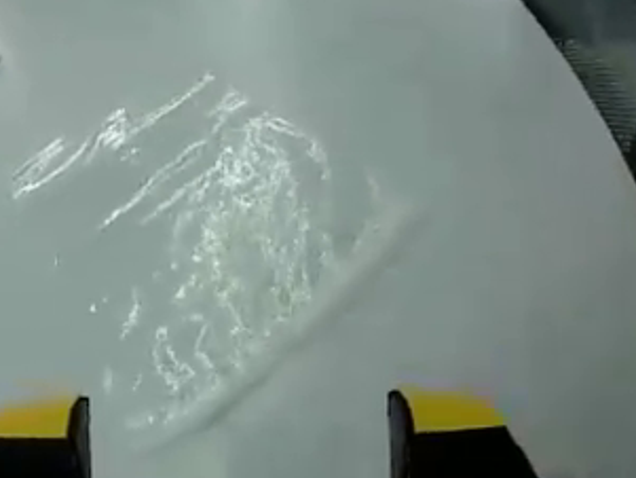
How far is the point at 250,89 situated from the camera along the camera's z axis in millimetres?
298

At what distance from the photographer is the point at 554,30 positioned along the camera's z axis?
29.9 cm

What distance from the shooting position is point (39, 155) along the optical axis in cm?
29.8

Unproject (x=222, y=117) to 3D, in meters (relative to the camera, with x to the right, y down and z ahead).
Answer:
(-0.062, -0.081, 0.286)

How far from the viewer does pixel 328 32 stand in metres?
0.324

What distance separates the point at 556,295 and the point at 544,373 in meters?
0.038

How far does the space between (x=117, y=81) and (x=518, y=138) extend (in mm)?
313

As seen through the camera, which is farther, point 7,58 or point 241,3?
point 7,58

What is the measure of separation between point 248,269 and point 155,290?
51 mm

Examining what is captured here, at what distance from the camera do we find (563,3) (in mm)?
285

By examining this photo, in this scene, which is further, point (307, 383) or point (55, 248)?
point (55, 248)

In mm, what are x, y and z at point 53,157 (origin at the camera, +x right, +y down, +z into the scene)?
(-199, -59, 293)

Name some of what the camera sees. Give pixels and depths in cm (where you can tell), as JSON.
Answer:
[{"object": "white worktop", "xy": [436, 62], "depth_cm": 28.6}, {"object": "clear plastic zip bag", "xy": [214, 242]}]

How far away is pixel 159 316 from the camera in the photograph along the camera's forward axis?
0.695 ft

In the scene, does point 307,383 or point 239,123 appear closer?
point 307,383

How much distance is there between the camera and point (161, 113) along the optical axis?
300mm

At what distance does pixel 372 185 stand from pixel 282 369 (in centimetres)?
10.7

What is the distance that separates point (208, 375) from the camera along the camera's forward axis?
19.3 cm
